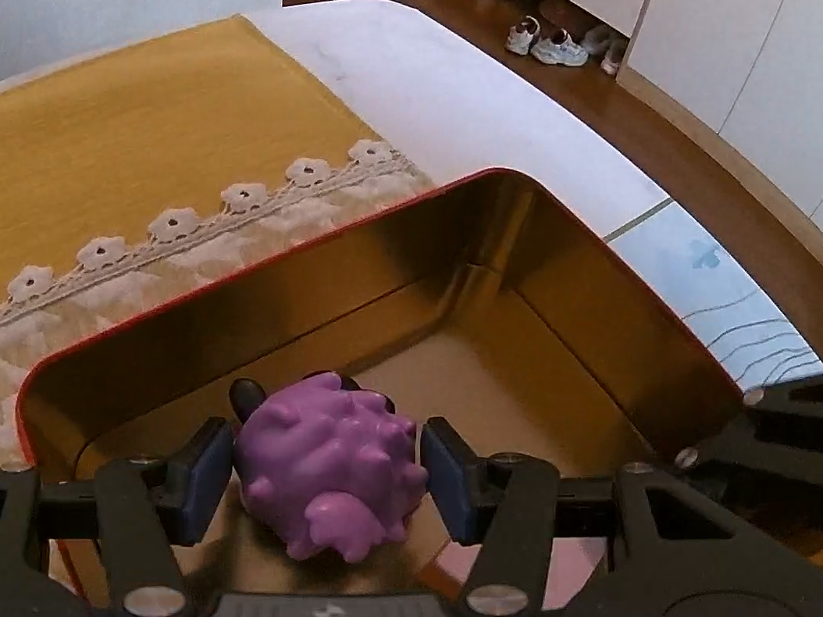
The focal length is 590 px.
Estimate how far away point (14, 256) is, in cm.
24.0
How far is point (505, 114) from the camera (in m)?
0.33
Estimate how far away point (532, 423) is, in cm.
20.6
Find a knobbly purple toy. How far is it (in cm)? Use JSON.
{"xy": [329, 472], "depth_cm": 13.3}
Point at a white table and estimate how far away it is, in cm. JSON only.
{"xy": [450, 58], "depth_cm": 36.5}
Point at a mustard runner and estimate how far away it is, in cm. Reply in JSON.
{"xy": [59, 144], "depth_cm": 28.7}
